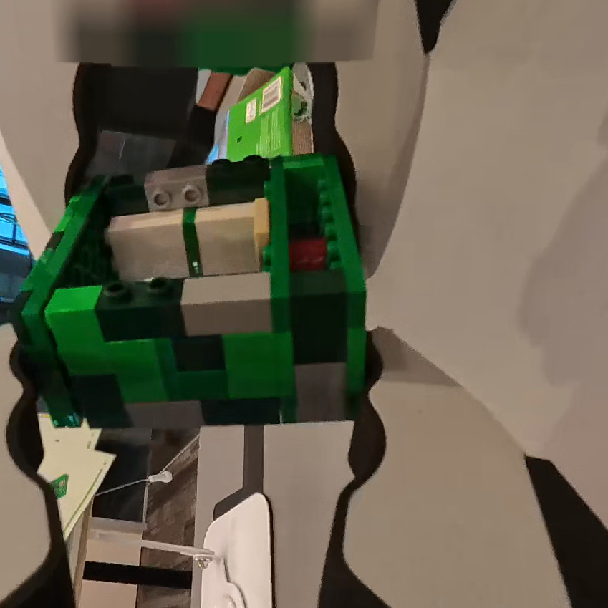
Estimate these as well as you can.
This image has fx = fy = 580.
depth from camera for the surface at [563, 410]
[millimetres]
269 millimetres
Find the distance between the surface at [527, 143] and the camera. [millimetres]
336 millimetres
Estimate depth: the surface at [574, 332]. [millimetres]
277 millimetres
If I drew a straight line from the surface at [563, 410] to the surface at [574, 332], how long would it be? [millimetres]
34 millimetres
